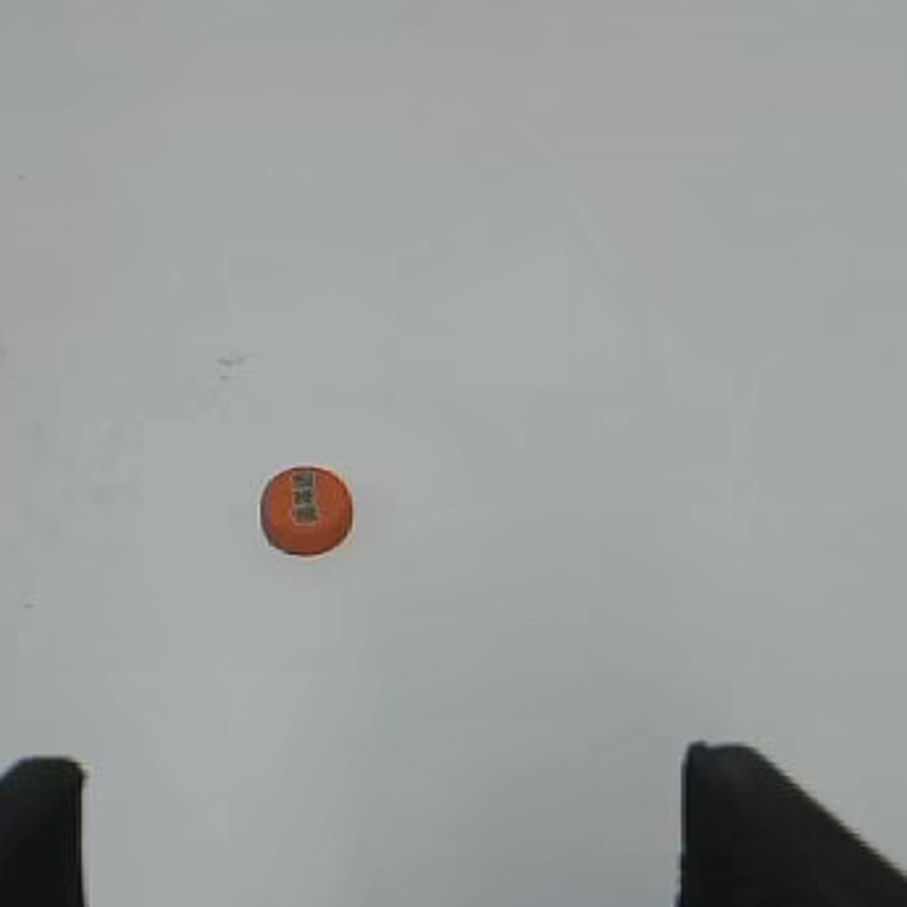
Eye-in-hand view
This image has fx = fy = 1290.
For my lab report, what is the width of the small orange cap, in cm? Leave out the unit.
2.8

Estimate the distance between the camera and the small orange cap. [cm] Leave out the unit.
40.7

